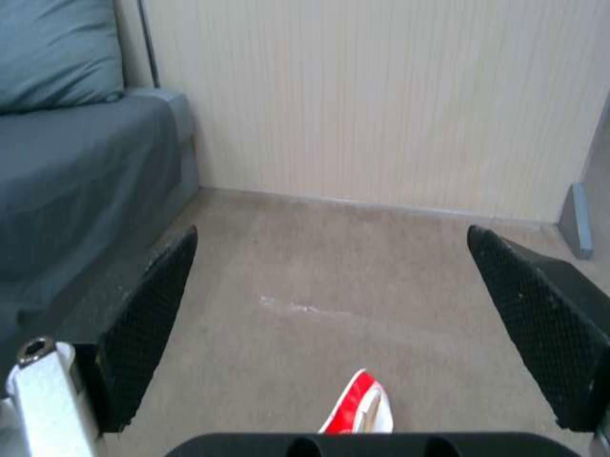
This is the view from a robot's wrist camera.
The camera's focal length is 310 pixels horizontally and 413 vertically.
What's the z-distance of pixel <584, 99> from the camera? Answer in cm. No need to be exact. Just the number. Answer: 81
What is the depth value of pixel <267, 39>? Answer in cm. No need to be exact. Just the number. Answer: 94
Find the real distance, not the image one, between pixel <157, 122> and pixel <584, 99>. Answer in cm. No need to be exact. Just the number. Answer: 117
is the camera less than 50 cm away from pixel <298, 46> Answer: nope
